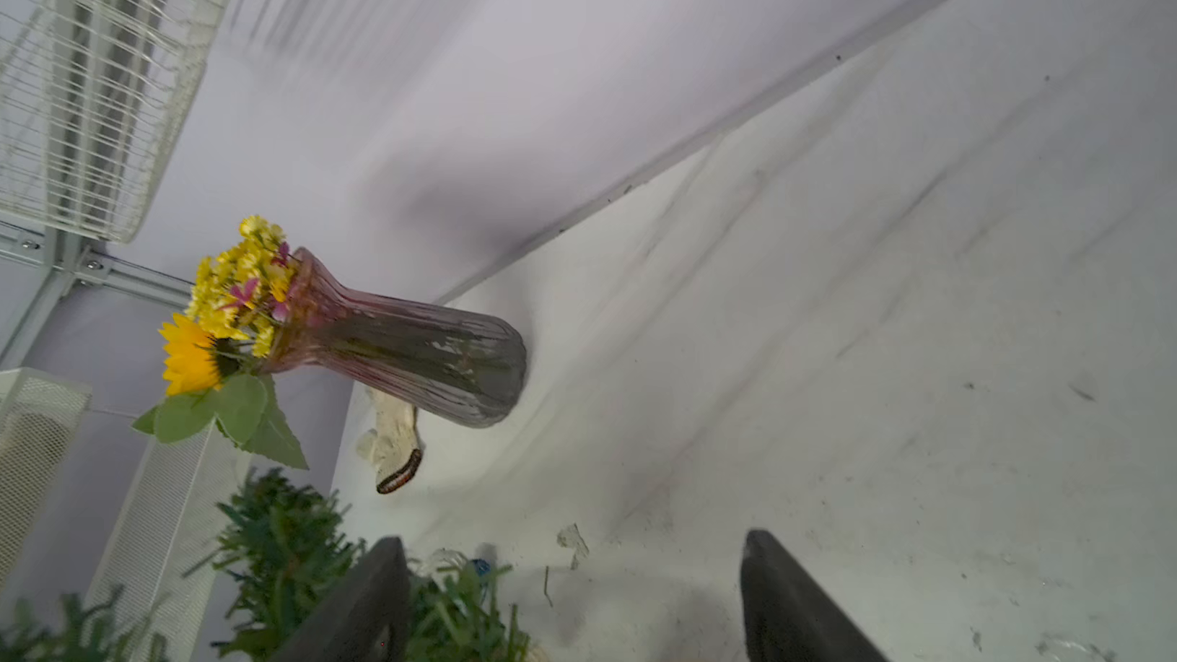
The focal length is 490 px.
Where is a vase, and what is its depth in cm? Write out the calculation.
Location: (444, 358)
Edges: (288, 310), (524, 376)
Size in the image = √((524 - 288)² + (376 - 310)²) = 245 px
True size ≈ 20.6 cm
Depth = focal length × true size / size in the image = 490 × 20.6 / 245 = 41.2 cm
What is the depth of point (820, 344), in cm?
28.3
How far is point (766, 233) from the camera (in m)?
0.334
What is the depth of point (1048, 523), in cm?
19.5
